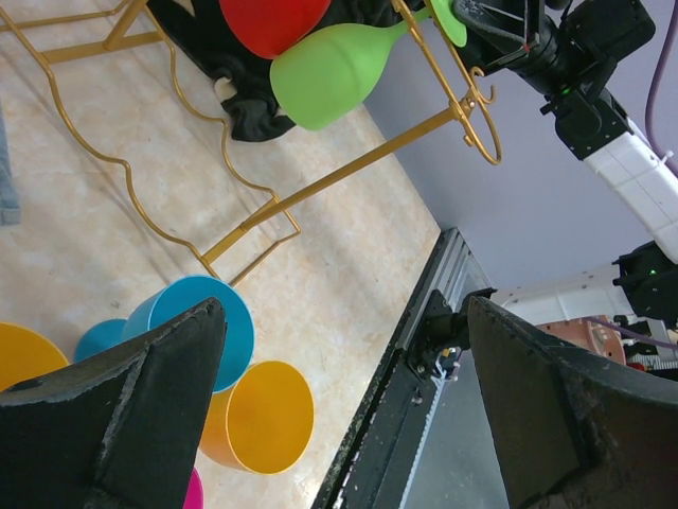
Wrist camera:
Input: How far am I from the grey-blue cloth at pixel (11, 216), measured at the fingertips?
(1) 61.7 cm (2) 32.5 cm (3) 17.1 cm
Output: 2
